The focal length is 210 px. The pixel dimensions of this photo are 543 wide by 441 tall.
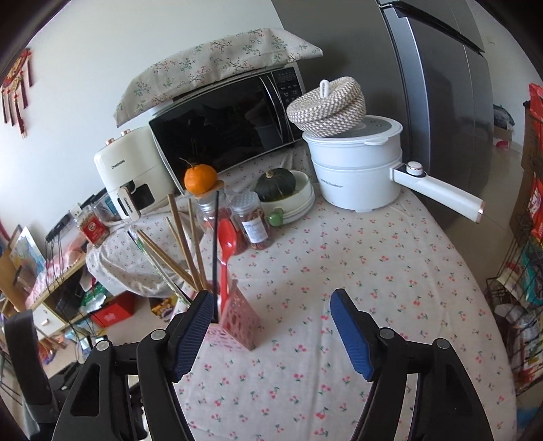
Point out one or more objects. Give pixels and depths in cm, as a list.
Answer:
- microwave (224, 129): 52.2 cm
- bowl (293, 200): 45.2 cm
- white pot (356, 170): 37.7 cm

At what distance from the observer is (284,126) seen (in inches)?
22.25

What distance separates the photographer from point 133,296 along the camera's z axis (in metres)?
0.941

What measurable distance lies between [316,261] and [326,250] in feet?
0.105

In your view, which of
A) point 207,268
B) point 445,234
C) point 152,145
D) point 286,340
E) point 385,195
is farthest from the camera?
point 152,145

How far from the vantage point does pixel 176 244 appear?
0.656 metres

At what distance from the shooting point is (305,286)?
36.2 centimetres

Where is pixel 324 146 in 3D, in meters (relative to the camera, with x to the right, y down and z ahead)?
(0.102, -0.182, 0.377)

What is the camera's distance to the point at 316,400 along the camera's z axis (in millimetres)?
210

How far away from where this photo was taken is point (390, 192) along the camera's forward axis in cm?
40.6

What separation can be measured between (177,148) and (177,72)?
223 millimetres

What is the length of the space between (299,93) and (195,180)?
0.404 metres

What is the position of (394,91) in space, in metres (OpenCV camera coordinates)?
(0.326, -0.394, 0.385)

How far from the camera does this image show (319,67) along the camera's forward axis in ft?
1.856

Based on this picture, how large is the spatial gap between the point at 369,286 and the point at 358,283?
0.021 m

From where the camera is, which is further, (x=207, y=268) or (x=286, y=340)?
(x=207, y=268)

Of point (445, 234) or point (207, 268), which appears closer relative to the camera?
point (445, 234)

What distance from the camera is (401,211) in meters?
0.414
